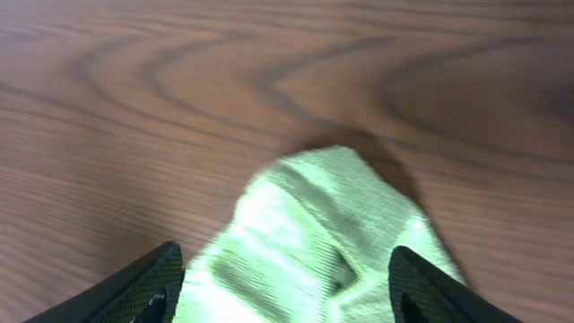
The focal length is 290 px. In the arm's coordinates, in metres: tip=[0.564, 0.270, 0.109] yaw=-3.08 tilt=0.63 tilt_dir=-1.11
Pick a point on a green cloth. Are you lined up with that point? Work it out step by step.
Green cloth: at (291, 267)
Where the gripper would land, going straight down: (320, 239)
Offset right in the image ~ -0.019 m
Offset up in the image ~ -0.018 m
Image right, in the arm's axes = (cos(yaw), sin(yaw)) = (cos(-3.08), sin(-3.08)) = (-0.998, -0.062)
Image up, in the arm's axes = (-sin(yaw), cos(yaw)) = (0.062, -0.998)
Move = offset right * image right + offset up * image up = -0.019 * (-0.998, -0.062) + (-0.018) * (0.062, -0.998) = (0.018, 0.019) m
New position = tip + move = (0.564, 0.270) + (0.018, 0.019) = (0.582, 0.289) m
Distance to move = sqrt(0.018**2 + 0.019**2) = 0.026 m
Lined up (within 0.02 m)? 0.026 >= 0.02, so no
